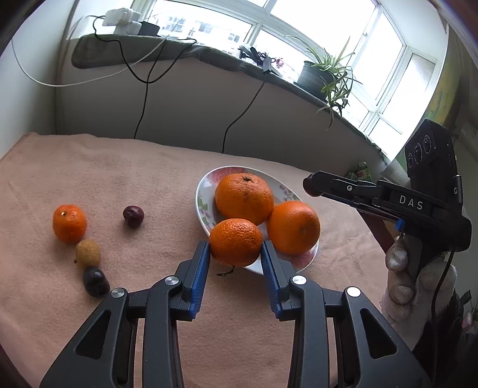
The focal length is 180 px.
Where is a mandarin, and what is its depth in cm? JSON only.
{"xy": [235, 242], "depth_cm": 10.9}
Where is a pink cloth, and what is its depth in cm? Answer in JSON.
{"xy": [134, 178], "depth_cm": 22.3}
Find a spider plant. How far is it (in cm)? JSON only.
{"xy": [328, 78], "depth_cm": 41.1}
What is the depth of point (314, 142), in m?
0.598
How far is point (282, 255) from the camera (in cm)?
20.5
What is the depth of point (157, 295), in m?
0.066
